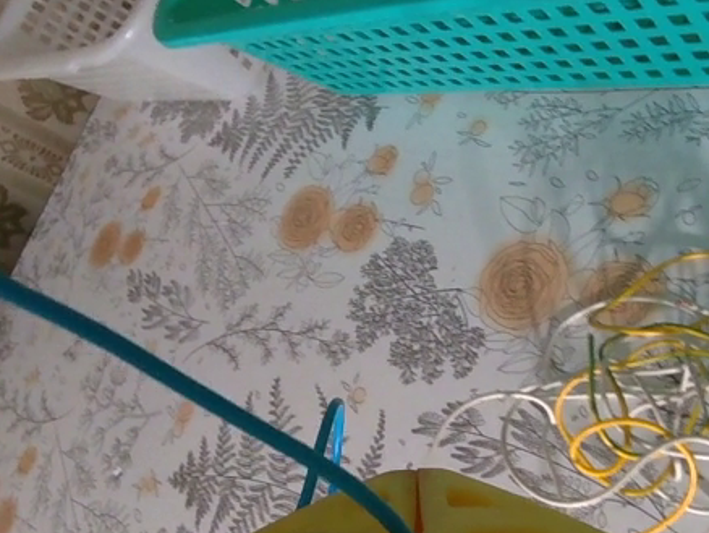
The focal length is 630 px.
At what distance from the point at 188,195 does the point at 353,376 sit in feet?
0.717

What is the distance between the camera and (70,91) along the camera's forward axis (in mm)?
678

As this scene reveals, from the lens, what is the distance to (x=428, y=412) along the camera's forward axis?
0.872 feet

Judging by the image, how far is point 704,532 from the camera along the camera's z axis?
0.186 m

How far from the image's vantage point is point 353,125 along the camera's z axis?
1.204 feet

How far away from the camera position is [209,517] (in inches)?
12.78

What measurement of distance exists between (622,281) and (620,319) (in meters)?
0.015

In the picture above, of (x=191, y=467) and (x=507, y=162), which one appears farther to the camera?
(x=191, y=467)

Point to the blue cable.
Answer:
(136, 357)

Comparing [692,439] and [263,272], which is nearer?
[692,439]

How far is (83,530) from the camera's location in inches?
15.27

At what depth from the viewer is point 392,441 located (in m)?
0.272

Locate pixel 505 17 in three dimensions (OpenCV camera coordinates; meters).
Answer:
(0.052, -0.086, 0.214)

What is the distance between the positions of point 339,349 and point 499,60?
0.152 metres

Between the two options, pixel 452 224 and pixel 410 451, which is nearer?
pixel 410 451

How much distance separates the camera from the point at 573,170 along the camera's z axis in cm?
26.2

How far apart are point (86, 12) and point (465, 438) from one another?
0.501 metres

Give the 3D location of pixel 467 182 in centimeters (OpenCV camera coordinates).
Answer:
(5.4, -4.0, 29.8)
